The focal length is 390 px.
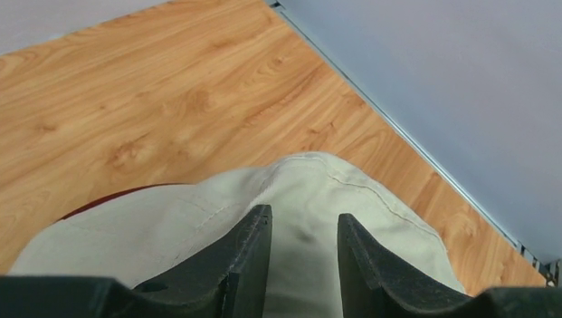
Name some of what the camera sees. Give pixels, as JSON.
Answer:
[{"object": "beige crown", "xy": [185, 224]}]

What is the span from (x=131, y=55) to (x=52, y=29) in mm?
80

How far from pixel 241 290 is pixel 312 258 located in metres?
0.07

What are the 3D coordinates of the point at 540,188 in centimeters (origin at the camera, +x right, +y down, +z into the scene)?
(44.3, 5.1, 63.4)

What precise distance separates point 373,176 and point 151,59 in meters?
0.33

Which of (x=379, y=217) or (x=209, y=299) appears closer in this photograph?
(x=209, y=299)

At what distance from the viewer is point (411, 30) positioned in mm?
623

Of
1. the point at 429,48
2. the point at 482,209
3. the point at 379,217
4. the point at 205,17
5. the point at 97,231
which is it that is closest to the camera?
the point at 379,217

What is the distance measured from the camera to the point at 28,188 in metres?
0.34

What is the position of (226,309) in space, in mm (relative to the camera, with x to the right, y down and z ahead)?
(-10, 27, 70)

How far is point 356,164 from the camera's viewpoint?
54.5cm

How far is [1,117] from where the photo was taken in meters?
0.37

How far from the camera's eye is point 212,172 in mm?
435

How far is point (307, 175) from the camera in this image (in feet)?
0.57

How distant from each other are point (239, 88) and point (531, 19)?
414mm

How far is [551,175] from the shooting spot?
612 millimetres

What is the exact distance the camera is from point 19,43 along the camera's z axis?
402 mm

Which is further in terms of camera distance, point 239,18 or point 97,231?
point 239,18
